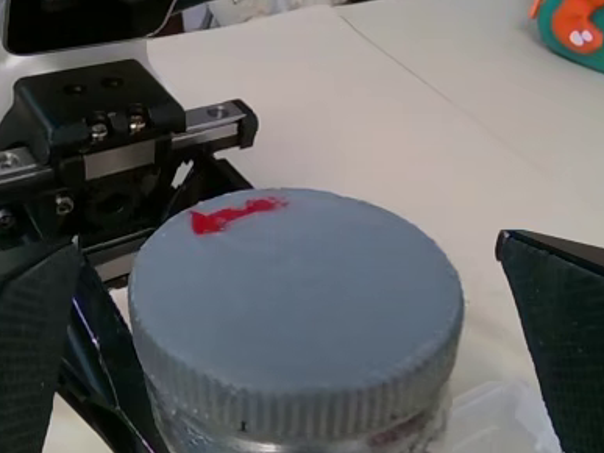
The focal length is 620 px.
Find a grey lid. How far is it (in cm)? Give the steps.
Pixel: (295, 314)
Edges: (131, 313), (462, 313)
Span in the image = 462 - 131 = 331 px
True span ≈ 4.5 cm
Depth = focal length · true span / span in the image = 620 · 4.5 / 331 = 8.4 cm
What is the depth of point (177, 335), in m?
0.079
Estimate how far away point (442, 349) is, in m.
0.078
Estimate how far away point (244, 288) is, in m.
0.085
